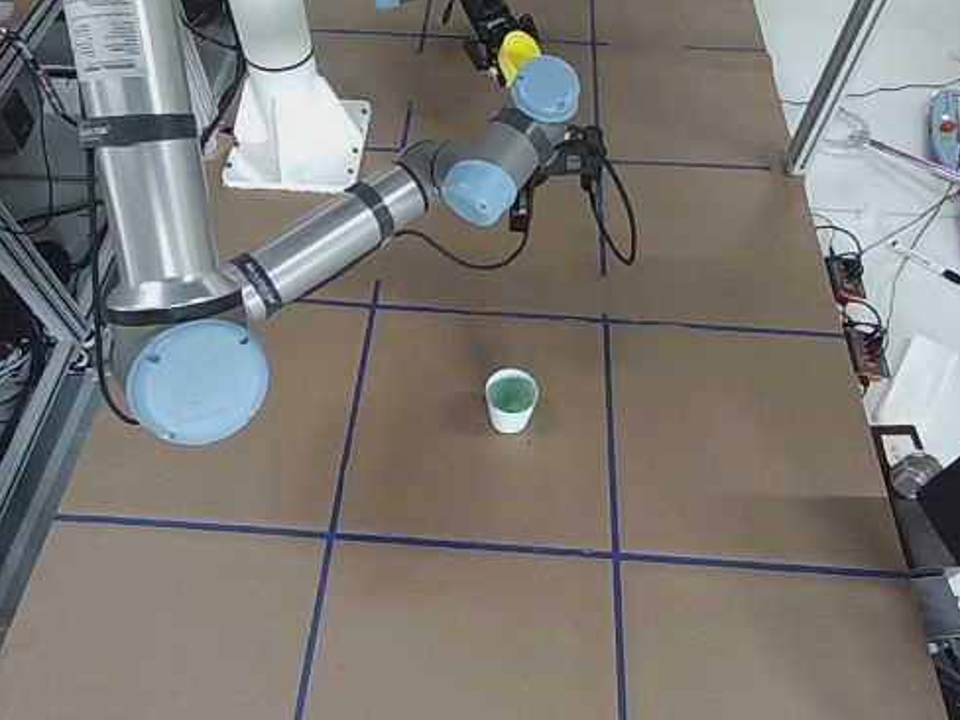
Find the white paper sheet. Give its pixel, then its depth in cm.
(917, 392), 126.2 cm
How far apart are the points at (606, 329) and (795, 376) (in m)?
0.31
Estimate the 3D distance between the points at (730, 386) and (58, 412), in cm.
181.4
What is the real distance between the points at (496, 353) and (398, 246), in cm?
29.3
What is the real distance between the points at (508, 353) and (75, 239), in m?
1.75
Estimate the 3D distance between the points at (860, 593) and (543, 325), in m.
0.60
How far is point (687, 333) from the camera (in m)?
1.23
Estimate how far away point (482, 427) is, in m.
1.12
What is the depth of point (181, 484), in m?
1.07
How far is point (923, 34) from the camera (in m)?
1.90
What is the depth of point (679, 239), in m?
1.35
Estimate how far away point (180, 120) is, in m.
0.60
